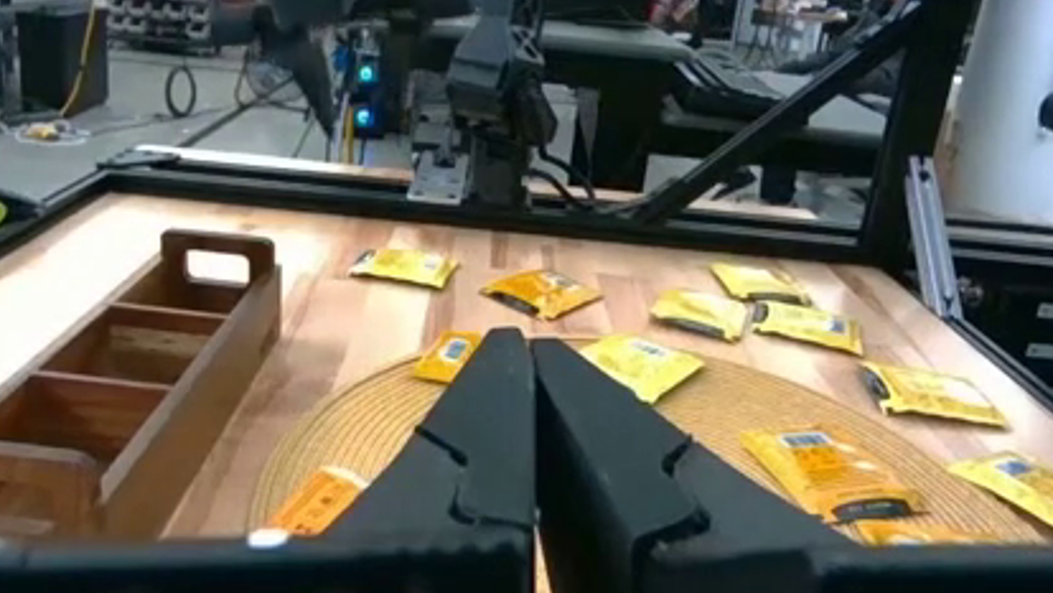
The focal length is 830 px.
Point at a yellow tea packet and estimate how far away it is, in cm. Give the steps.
Pixel: (922, 393)
Endpoints: (868, 384), (991, 402)
Size in pixels = √((991 - 868)² + (402 - 384)²) = 124 px
True size ≈ 8.0 cm
Distance = focal length × true size / size in pixels = 830 × 8.0 / 124 = 53.5 cm
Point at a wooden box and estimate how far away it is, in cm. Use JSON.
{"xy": [67, 461], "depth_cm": 29.7}
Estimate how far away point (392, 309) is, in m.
0.615
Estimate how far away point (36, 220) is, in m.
0.696
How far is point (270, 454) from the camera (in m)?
0.437
